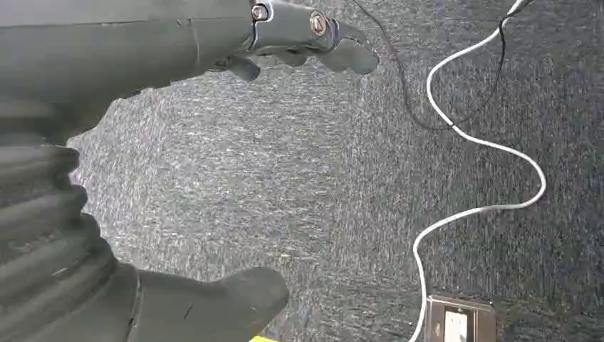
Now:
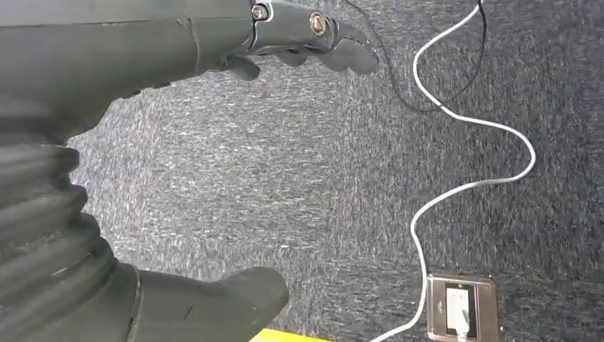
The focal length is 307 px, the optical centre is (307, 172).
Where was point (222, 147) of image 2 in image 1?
[229, 150]
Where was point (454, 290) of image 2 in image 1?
[453, 314]
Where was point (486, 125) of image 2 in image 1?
[498, 148]
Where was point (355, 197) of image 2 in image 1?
[359, 211]
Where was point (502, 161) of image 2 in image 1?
[511, 186]
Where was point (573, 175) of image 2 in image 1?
[583, 206]
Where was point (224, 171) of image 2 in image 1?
[229, 174]
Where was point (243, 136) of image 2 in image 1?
[251, 141]
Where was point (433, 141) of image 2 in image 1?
[442, 160]
